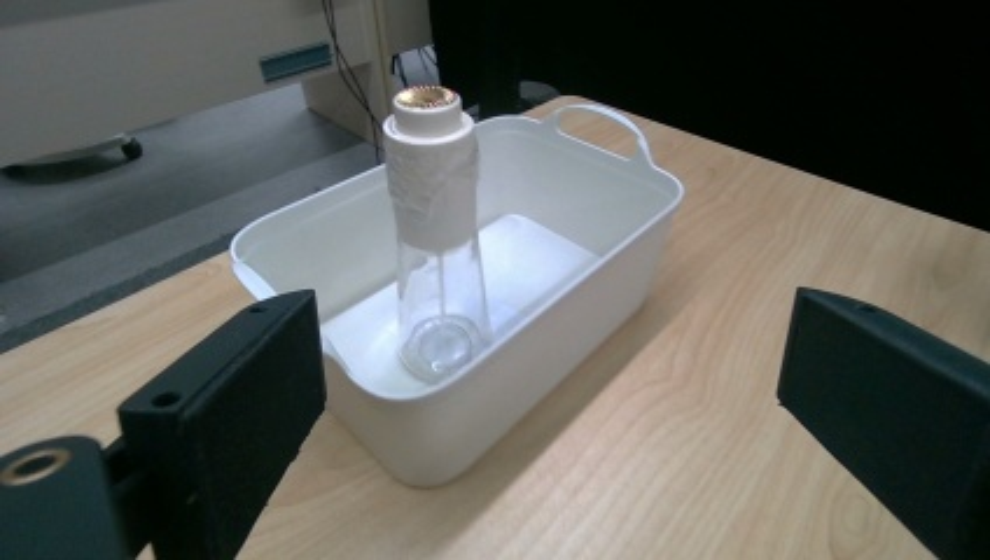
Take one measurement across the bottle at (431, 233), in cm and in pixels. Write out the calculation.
True size ≈ 4.2 cm
Edges: (397, 236), (476, 231)
Apparent size = √((476 − 397)² + (236 − 231)²) = 79 px
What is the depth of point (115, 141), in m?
1.718
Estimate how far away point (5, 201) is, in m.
1.591
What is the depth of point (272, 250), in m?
0.317
